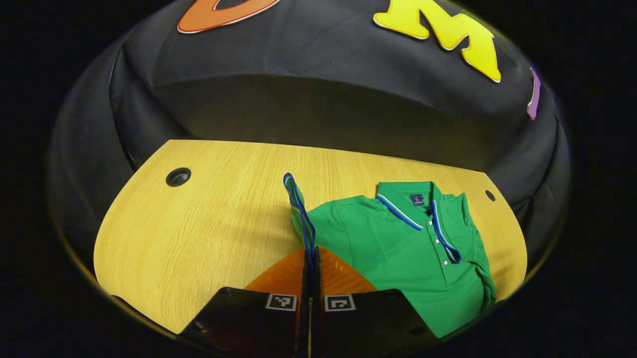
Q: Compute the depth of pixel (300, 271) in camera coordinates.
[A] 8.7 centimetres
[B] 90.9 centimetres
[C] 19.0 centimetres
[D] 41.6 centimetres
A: [A] 8.7 centimetres
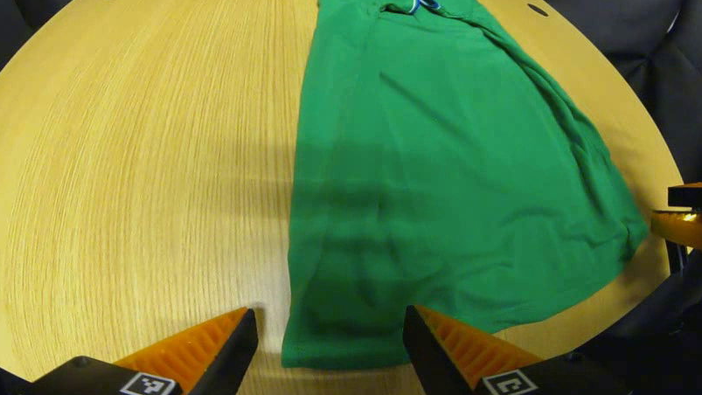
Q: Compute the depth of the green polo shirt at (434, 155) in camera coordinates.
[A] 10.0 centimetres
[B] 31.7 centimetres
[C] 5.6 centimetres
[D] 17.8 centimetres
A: [D] 17.8 centimetres
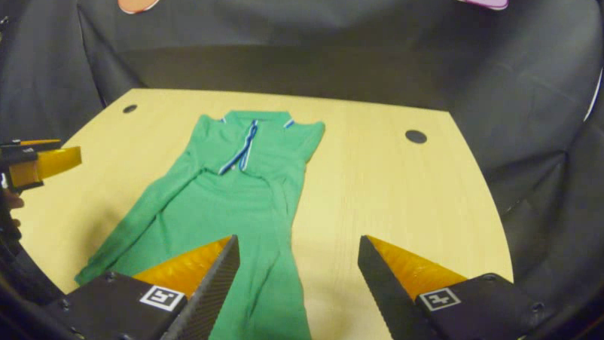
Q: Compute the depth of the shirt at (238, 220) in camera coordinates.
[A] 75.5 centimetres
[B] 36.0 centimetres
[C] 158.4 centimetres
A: [B] 36.0 centimetres
